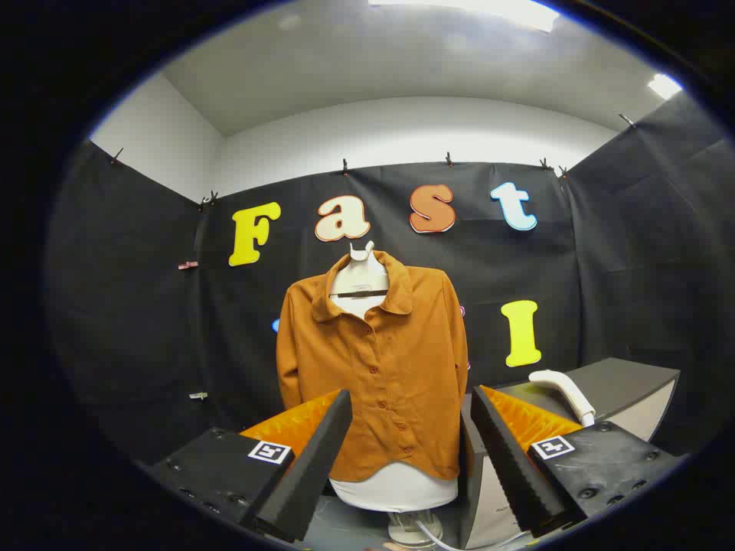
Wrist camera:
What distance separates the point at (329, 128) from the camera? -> roughly 141.4 centimetres
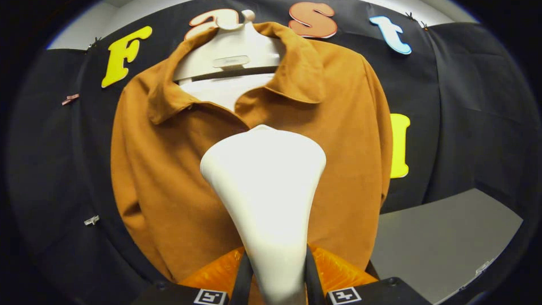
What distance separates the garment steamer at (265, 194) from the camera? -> roughly 11.3 centimetres
